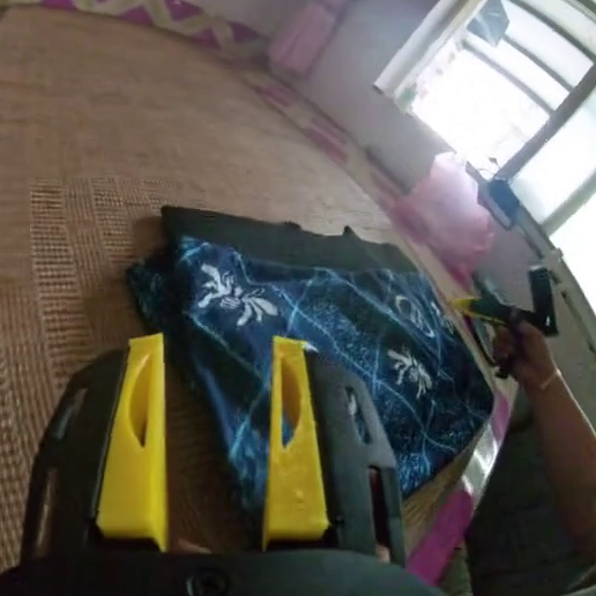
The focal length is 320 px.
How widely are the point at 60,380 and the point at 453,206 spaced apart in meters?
1.393

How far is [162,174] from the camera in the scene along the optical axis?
46.3cm

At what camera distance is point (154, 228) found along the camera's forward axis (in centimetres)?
37.8

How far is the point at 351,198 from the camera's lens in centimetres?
97.6

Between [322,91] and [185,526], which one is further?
[322,91]

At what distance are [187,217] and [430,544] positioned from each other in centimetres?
54.5

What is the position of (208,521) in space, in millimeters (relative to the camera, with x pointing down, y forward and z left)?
(177, 211, 64)

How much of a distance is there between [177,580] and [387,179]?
5.843ft

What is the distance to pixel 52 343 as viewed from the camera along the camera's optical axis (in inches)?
8.51

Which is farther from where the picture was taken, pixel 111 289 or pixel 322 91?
pixel 322 91

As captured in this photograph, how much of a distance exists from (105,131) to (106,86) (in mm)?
265

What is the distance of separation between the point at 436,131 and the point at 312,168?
4.051 ft

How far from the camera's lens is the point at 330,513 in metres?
0.062

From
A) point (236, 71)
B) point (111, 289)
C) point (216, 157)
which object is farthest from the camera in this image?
point (236, 71)

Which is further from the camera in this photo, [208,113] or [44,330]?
[208,113]

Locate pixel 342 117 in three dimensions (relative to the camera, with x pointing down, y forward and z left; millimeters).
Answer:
(-1122, 1908, -319)

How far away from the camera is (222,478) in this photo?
0.240 meters

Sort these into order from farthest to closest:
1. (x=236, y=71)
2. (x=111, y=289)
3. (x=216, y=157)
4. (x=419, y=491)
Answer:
(x=236, y=71) → (x=216, y=157) → (x=419, y=491) → (x=111, y=289)

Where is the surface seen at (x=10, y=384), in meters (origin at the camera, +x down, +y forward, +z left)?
(0.061, 0.174, 0.213)

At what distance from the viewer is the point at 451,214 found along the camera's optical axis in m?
1.257

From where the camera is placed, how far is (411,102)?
1.753m

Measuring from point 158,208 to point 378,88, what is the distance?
189.8 centimetres

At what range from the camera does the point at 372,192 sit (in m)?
1.217
